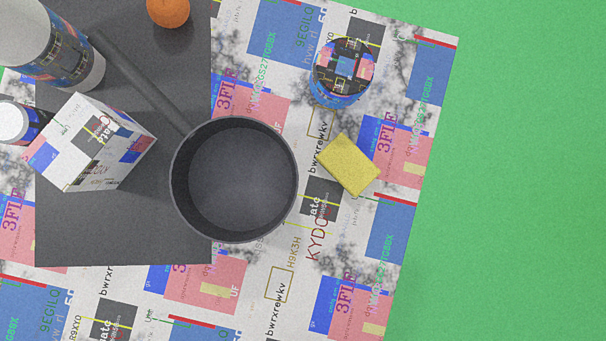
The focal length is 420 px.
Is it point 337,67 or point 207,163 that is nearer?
point 337,67

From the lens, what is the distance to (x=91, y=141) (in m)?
0.487

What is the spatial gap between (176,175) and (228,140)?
0.107 meters

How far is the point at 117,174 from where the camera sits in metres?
0.597

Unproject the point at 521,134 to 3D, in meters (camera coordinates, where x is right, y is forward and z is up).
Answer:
(0.681, 1.310, 0.113)

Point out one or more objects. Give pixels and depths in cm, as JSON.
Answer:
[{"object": "box", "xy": [88, 146], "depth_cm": 48.7}, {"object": "sponge", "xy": [347, 164], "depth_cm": 63.3}, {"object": "pot", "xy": [219, 164], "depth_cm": 64.3}, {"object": "jar", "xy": [341, 72], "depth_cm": 56.5}]

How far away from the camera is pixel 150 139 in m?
0.615

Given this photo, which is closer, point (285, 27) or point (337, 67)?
point (337, 67)

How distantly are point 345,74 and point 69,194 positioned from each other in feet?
1.462

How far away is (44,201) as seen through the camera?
24.85 inches

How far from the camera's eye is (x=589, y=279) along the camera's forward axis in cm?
131.4

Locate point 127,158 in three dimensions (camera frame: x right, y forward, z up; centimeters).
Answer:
(-24.5, 58.8, 1.7)

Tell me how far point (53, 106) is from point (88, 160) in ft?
0.700

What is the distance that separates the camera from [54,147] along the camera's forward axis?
19.08 inches

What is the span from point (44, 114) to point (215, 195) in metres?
0.251

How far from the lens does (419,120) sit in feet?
2.188

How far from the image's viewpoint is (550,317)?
4.280 ft
